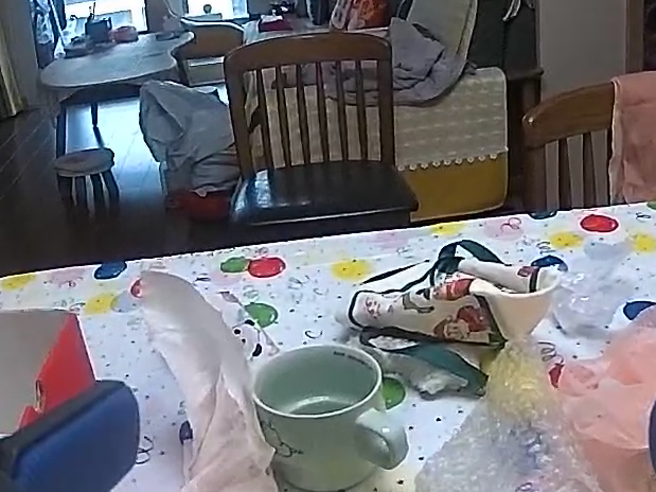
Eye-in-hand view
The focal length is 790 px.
Operator: What's the grasp width for the green-and-white mug?
Robot: 3.0 in.
Operator: Could you estimate how far the printed fabric pouch seen at column 442, row 322 is from the camera?
Robot: 23.8 in.
Operator: Estimate depth: the green-and-white mug.
Robot: 18.3 in.
Operator: Report the point-to-point distance between the green-and-white mug seen at column 323, row 418 and the printed fabric pouch seen at column 442, row 322.
Robot: 6.5 in.
